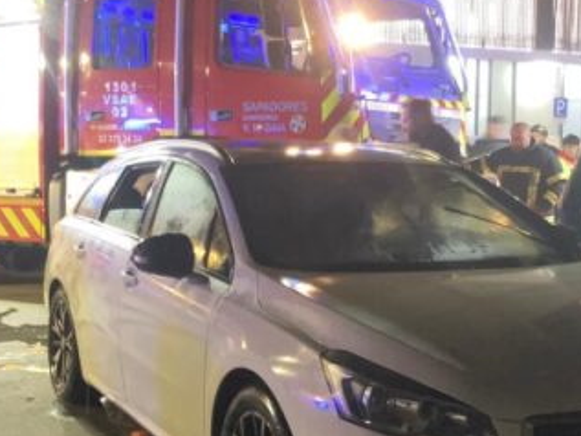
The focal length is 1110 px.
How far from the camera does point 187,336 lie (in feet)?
14.2

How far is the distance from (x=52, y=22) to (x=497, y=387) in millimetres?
7650

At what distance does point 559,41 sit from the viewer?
2396cm

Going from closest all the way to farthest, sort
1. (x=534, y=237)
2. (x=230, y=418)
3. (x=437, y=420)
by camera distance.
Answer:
(x=437, y=420), (x=230, y=418), (x=534, y=237)

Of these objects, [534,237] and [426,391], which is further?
[534,237]

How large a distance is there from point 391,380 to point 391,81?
559 cm

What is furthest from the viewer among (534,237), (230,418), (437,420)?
(534,237)

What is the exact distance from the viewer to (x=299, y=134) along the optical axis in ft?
27.3

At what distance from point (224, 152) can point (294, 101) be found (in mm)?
3530

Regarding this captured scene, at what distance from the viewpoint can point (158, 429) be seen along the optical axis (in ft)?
15.5

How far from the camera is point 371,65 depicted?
8438mm

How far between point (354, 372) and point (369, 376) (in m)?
0.05

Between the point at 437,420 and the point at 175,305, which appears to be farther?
the point at 175,305

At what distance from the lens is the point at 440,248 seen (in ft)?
14.5

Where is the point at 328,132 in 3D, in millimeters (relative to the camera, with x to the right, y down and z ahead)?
(289, -633, 8263)

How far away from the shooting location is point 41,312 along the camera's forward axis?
9.59 m

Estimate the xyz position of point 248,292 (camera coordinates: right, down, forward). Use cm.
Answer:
(-15, 27, 399)

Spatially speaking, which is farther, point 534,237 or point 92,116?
point 92,116

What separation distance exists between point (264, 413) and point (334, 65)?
16.1 feet

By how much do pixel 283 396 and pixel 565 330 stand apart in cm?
93

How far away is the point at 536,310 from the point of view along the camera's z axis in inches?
144

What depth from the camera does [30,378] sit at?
7.01 metres

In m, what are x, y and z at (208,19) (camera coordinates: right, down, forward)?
(-0.63, -1.53, 8.65)
